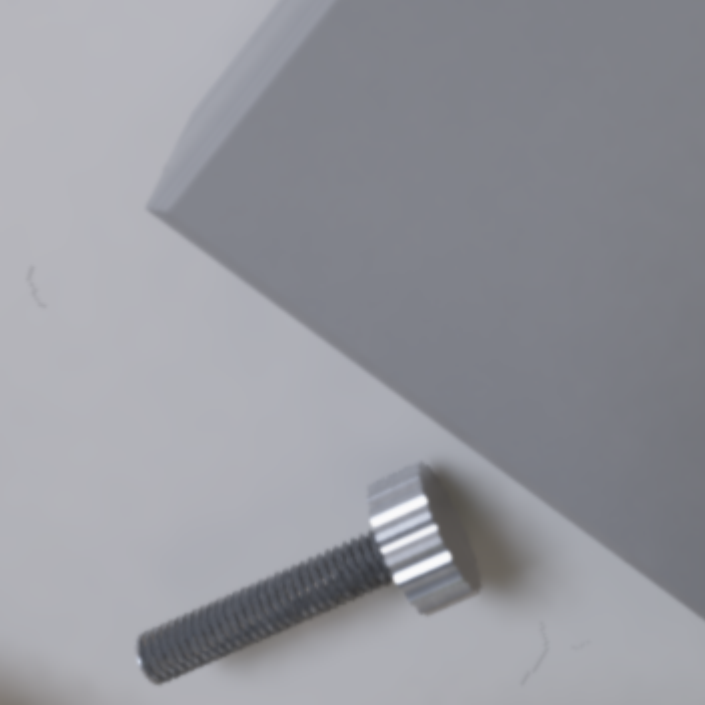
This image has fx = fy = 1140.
Which one is more distant from the lens: the block at <617, 177> or point <69, 555>?
Point <69, 555>.
Tell me the distance from the viewpoint to the bolt at <303, 591>. In millimeters, please.
116 millimeters.
If you measured from the camera, how much farther would point <283, 615> be than point <365, 237> in millimeters?
39 millimeters.
